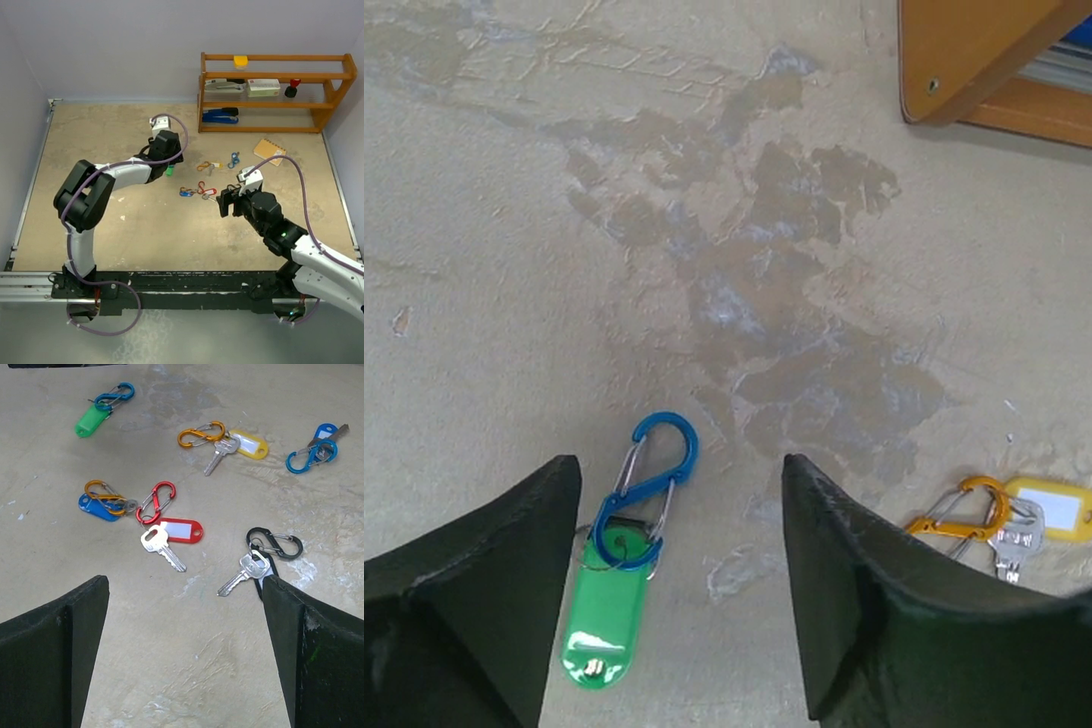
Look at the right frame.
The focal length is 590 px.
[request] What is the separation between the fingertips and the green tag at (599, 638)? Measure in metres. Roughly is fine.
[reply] Around 0.07 m, I'd say.
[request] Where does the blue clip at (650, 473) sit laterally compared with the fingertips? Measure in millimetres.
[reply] That's 12 mm left.
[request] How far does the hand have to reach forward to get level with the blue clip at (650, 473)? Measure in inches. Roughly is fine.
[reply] About 1 in, forward only.
